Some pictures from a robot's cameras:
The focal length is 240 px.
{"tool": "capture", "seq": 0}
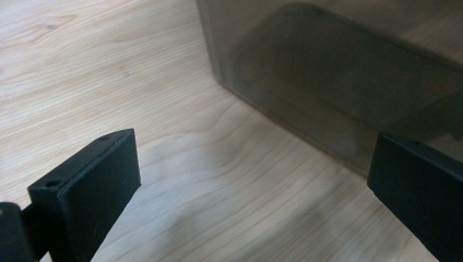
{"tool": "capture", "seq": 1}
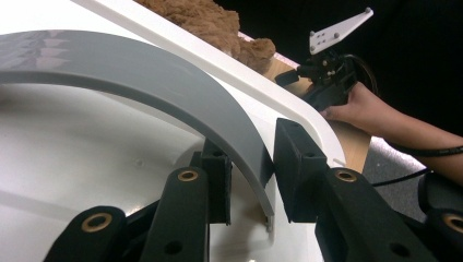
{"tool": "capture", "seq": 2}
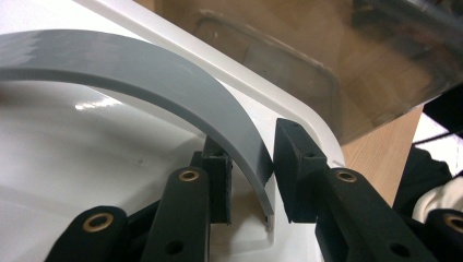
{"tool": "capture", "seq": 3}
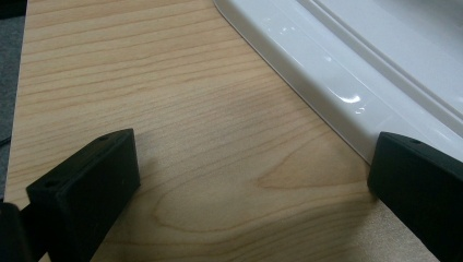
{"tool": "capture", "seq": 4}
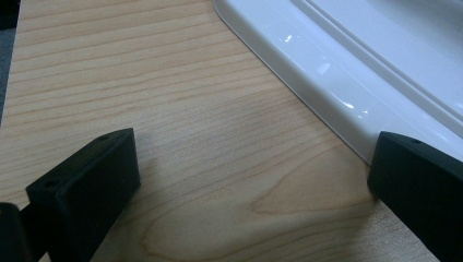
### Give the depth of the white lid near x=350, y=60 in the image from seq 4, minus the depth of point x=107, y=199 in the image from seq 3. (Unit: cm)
5.2 cm.

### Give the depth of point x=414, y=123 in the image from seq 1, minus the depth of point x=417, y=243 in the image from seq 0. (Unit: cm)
23.5 cm.

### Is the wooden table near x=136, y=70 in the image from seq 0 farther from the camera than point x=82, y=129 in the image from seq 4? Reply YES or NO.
YES.

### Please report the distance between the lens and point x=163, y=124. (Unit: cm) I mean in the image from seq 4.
10.7 cm.

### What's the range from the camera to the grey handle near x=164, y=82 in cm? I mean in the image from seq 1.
7.2 cm.

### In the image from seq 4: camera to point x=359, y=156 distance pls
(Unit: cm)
10.2 cm.

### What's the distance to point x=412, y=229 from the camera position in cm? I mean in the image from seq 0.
7.2 cm.

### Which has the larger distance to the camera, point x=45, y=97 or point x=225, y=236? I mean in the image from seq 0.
Point x=45, y=97.

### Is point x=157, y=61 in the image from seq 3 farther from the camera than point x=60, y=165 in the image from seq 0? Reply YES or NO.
YES.

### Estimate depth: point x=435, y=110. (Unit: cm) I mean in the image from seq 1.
111.1 cm.

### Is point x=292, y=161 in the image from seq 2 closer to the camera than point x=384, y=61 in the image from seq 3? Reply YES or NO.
YES.

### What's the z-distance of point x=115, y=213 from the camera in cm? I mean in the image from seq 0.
7.1 cm.

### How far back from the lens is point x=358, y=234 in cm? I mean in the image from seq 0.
11.4 cm.

